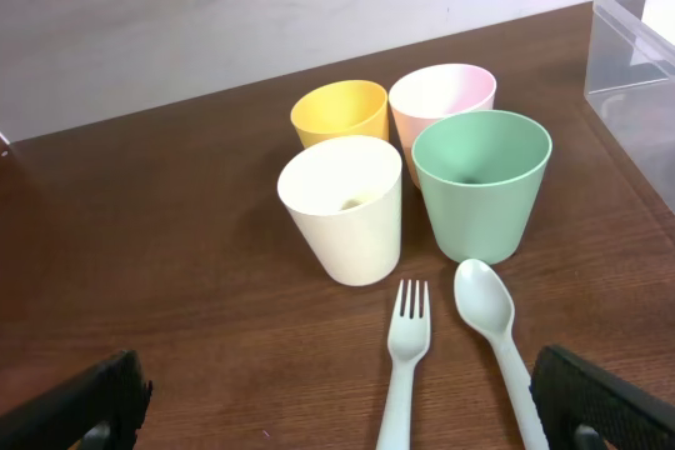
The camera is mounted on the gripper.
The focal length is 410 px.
What is the lateral distance, with direction, from the gripper tips to the container near <663, 88>, in millimeters? Answer in JSON. Count left as positive.
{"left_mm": -203}
How far do I shift left or right to line up with the fork near <410, 325>, in millimeters? Answer in JSON. Use signs: + is left.
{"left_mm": -42}
What horizontal-and-vertical displacement aligns the gripper with the yellow bowl near <340, 110>, in millimeters? Answer in JSON. Use signs: + is left and down.
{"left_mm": 4, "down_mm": -8}
Still short of the fork near <410, 325> after the jaws advance 300 millimetres straight ahead? Answer in JSON.
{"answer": false}
If the gripper moves 560 millimetres in the direction it points, is it still short of the yellow bowl near <340, 110>, or not? Answer in JSON.
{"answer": false}
